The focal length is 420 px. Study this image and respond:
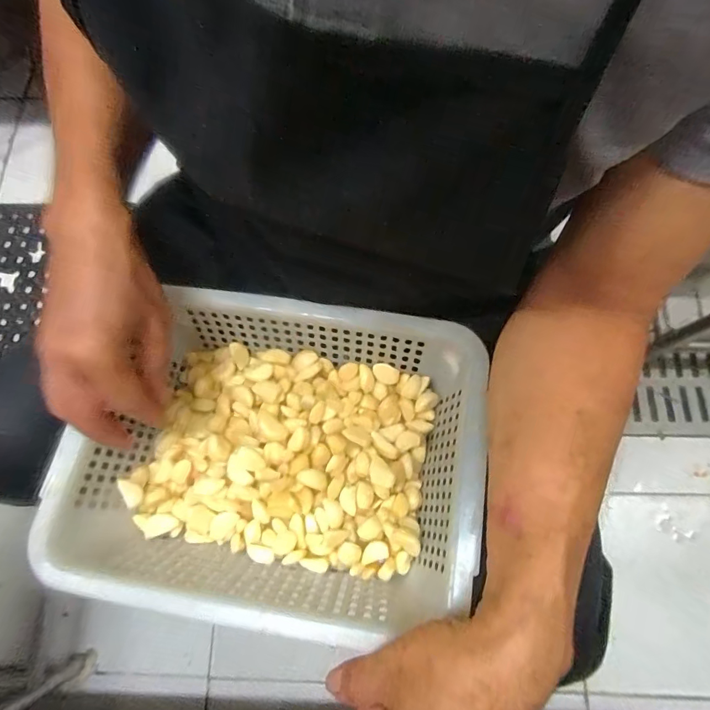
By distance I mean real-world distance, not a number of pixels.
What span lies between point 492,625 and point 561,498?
0.260 ft

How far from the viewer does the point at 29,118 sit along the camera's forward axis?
104.1cm

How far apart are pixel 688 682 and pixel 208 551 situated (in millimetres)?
846

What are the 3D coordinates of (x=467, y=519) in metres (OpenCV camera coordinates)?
(0.078, 0.114, 0.293)

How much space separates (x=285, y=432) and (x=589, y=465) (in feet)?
0.77

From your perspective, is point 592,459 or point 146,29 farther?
point 592,459

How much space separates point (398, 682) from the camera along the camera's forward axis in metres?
0.23

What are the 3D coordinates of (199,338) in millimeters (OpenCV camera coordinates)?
(-151, -16, 410)

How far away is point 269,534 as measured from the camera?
0.36 m

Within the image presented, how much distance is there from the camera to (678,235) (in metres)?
0.25

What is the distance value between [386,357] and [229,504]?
18.9cm

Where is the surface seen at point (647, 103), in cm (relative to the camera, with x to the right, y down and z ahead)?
(12.2, -10.4, 17.6)

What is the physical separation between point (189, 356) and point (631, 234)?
37.3 centimetres

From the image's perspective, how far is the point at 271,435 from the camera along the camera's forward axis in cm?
36.9

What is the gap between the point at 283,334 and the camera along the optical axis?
38.5 cm

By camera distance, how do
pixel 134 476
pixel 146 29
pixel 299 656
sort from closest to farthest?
1. pixel 146 29
2. pixel 134 476
3. pixel 299 656

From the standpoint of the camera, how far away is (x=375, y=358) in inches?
15.47

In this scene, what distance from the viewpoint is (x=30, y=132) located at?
3.417ft

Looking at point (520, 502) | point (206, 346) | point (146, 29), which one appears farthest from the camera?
point (206, 346)

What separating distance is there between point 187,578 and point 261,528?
0.07 metres

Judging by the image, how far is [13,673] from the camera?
1.938 feet

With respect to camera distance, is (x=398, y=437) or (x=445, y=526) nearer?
(x=445, y=526)

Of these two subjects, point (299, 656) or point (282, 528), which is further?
point (299, 656)
